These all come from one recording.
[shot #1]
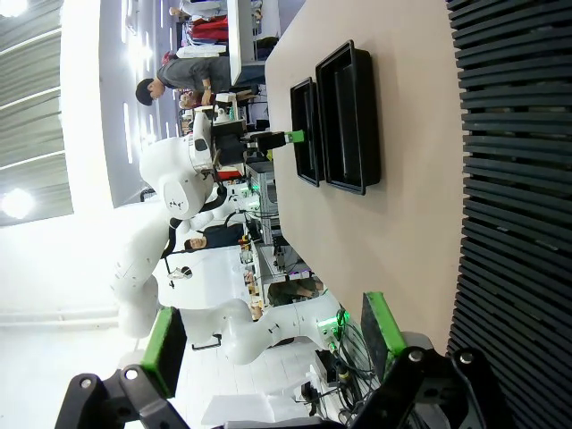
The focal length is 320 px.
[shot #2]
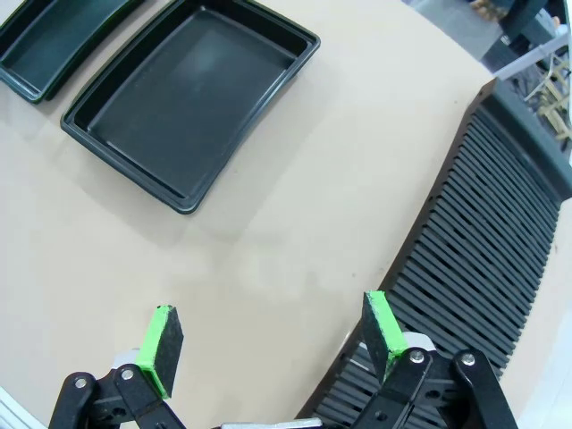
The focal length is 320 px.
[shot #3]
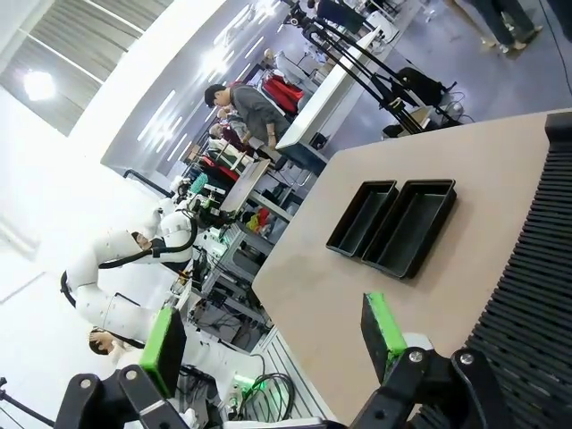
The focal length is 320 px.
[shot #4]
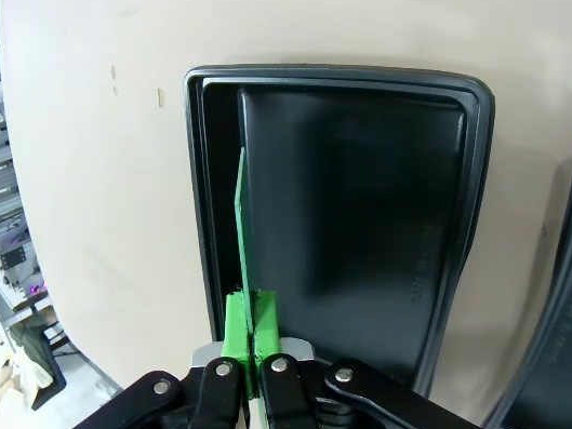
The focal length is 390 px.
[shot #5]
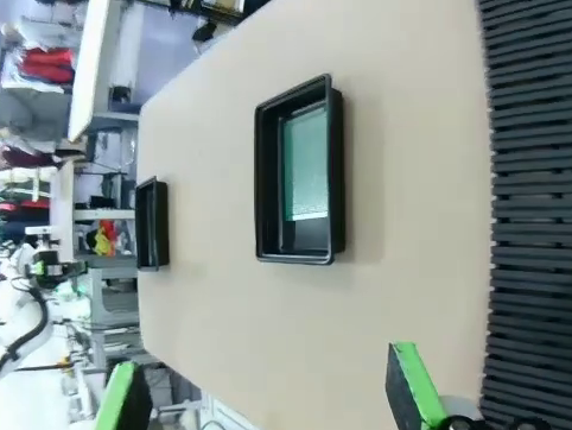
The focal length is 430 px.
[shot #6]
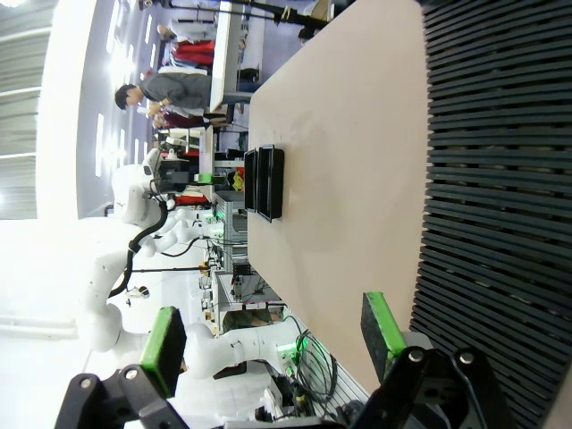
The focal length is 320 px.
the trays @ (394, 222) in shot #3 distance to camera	61.1 centimeters
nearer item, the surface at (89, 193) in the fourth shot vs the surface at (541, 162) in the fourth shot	The surface at (541, 162) in the fourth shot
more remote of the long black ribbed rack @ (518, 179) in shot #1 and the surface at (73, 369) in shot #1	The surface at (73, 369) in shot #1
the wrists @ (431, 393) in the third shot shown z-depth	9.0 centimeters
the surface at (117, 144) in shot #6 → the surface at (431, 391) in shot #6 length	693.7 centimeters
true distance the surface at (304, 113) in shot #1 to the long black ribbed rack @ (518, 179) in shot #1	51.0 centimeters
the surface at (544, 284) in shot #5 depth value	24.3 centimeters
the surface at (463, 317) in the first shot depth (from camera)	23.4 centimeters
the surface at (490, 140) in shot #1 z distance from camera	18.5 centimeters
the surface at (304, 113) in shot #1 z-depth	62.5 centimeters
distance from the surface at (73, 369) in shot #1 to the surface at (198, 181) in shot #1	427.9 centimeters
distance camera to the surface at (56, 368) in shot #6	310.6 centimeters
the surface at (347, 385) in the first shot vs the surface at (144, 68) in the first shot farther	The surface at (144, 68) in the first shot
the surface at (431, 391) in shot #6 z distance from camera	9.0 centimeters
